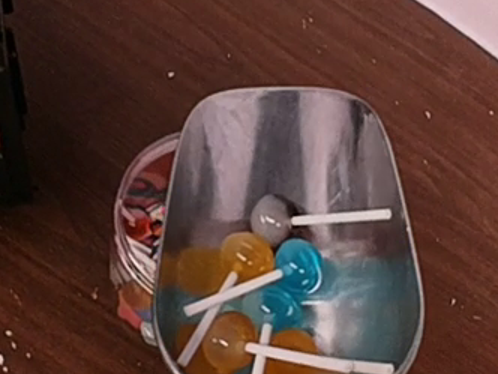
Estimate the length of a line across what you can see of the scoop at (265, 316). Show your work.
Physical size ≈ 5.6 cm
Opposite edges: (153, 316), (422, 316)
Apparent size = 422 - 153 = 269 px
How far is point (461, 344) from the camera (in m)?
0.332
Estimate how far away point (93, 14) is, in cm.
37.5
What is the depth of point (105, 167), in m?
0.314
